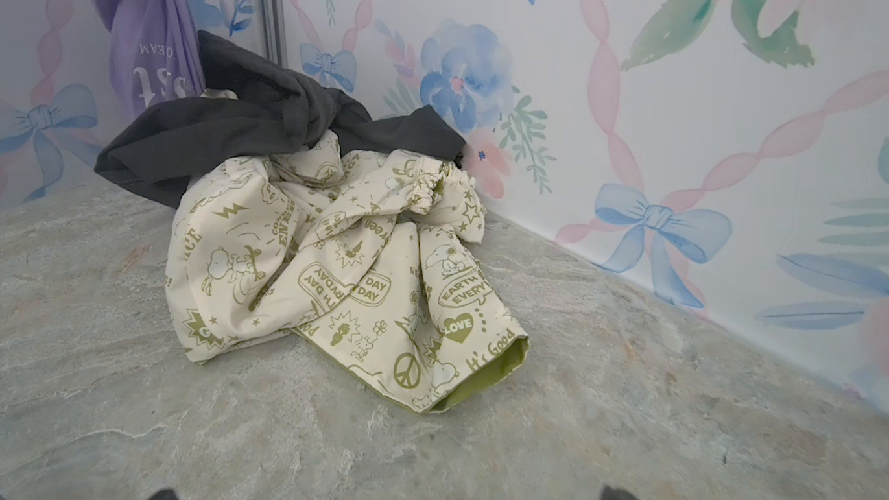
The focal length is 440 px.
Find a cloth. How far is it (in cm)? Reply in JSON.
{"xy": [318, 241], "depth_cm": 45.6}
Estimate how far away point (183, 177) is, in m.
0.435
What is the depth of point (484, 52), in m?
0.573
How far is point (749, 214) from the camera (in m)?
0.459
